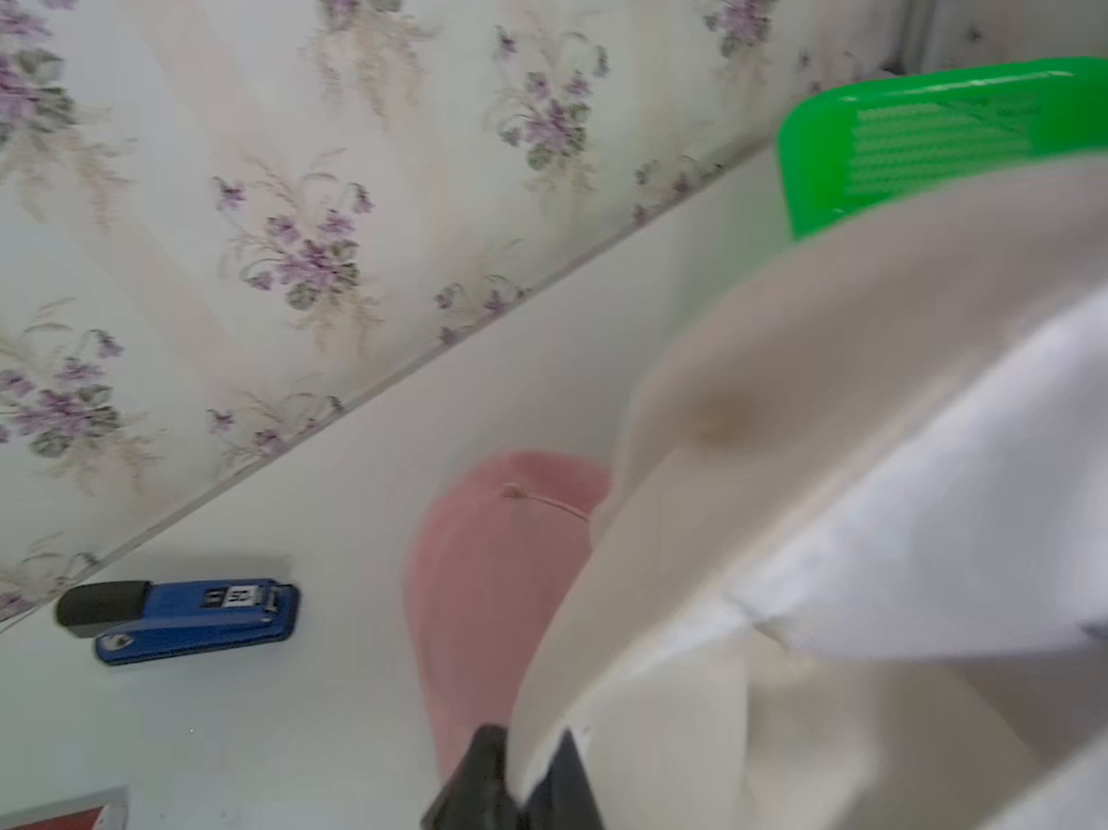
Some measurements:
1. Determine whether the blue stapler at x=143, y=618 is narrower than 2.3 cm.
no
